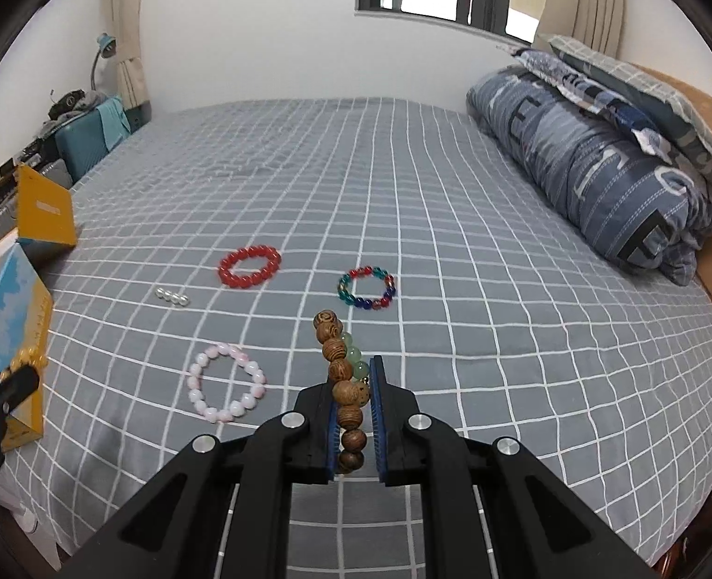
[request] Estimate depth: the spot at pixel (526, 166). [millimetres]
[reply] Its depth is about 619 mm.
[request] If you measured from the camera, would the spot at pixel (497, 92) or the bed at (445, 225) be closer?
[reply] Looks like the bed at (445, 225).
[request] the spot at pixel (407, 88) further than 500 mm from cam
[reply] Yes.
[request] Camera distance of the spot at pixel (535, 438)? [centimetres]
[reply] Approximately 19.0 cm.
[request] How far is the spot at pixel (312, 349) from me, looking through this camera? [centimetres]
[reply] Depth: 25.1 cm.
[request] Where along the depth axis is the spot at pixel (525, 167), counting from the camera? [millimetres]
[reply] The camera is 633 mm from the spot at pixel (525, 167).
